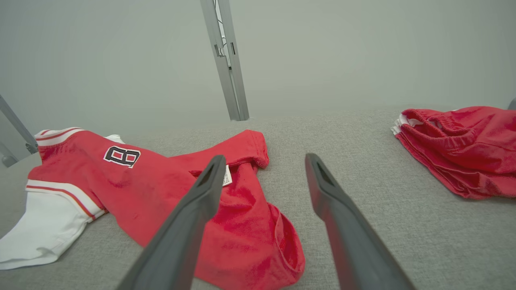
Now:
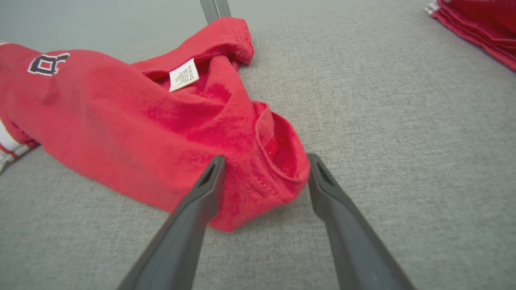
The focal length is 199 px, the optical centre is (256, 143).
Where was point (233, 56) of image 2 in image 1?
[254, 163]
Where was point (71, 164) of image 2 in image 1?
[135, 239]
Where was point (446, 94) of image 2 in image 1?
[398, 206]
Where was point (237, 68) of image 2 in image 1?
[256, 171]
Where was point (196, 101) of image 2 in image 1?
[233, 203]
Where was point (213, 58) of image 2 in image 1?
[241, 164]
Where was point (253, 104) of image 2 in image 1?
[269, 206]
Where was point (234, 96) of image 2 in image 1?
[257, 202]
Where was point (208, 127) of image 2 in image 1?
[238, 221]
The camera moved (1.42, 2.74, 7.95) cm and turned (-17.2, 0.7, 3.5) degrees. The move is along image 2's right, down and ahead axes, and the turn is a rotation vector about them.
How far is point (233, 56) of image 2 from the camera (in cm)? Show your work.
Same point in image 1: (254, 163)
Lens distortion: small
Without the rotation = (254, 163) rotated by (17.2, -0.7, -3.5) degrees = (251, 103)
Disparity in y = 103 − 56 = 47 px
Pixels from centre = 103 − 143 = -40 px
Depth = (focal length × move down − pixels from centre × move ahead) ÷ disparity = (199 × 2.74 − (-40) × 7.95) ÷ 47 = (545.26 − (-318)) ÷ 47 = 863.26 ÷ 47 = 18.4 cm
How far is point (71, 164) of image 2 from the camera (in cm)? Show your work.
Same point in image 1: (135, 239)
Lens distortion: too large to triangulate
Depth by eye ≈ 14.3 cm
